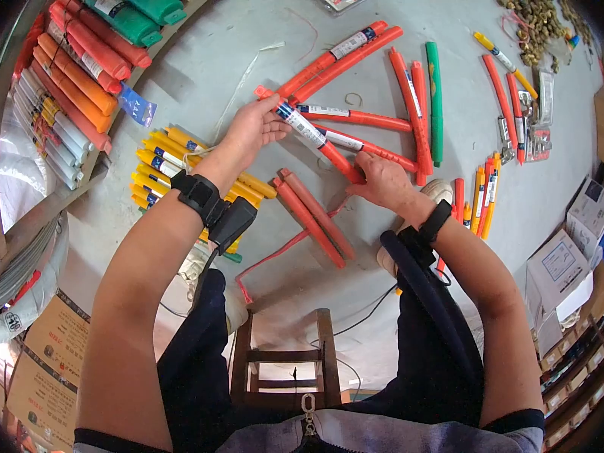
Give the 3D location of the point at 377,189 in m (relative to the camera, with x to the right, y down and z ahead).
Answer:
(0.108, -0.053, 0.317)

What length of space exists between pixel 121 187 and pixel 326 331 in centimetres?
59.3

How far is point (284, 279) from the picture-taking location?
1.756 ft

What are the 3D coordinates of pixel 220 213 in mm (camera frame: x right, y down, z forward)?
(-90, -14, 245)

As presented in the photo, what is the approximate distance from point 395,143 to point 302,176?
0.183m

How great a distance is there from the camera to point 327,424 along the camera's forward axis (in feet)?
0.530

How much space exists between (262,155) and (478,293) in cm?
39.5

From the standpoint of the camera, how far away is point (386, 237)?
0.342 m

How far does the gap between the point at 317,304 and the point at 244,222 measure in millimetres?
407

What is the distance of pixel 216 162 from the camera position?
0.240m

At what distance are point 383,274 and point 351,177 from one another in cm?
30.3

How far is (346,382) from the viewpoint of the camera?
945 millimetres

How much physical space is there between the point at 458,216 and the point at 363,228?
0.770ft

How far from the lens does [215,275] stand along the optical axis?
0.355 m

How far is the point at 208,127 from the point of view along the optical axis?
1.124 feet

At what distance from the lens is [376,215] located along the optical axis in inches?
18.06

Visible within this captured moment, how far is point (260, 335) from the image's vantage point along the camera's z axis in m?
0.668

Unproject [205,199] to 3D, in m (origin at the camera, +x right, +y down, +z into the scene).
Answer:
(-0.099, -0.027, 0.224)
